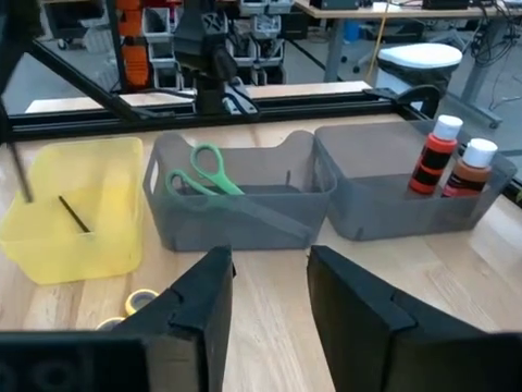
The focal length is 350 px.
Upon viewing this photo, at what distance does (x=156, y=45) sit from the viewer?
2033mm

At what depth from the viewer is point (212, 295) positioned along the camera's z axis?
0.072 m

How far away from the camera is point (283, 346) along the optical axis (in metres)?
0.301

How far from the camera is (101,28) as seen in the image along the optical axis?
2315mm

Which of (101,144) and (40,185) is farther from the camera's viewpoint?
(101,144)

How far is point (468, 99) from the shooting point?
110.36 inches

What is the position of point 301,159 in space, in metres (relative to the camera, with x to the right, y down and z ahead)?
(0.051, -0.046, 0.458)

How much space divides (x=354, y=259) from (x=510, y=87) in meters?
3.634

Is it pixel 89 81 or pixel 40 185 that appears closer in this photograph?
pixel 40 185

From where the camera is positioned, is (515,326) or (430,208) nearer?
(515,326)

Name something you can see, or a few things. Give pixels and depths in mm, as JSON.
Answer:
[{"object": "thin dark brush", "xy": [79, 221], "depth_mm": 409}]

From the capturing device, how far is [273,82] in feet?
7.484

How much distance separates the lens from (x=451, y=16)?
214.4 centimetres

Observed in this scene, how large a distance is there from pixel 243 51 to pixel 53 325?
6.904ft

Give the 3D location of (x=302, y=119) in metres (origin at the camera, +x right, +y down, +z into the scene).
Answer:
(0.076, -0.141, 0.662)

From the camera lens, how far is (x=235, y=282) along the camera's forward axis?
1.159ft

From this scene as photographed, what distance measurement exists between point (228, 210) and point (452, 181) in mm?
259

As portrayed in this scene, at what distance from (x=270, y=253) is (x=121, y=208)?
7.76 inches
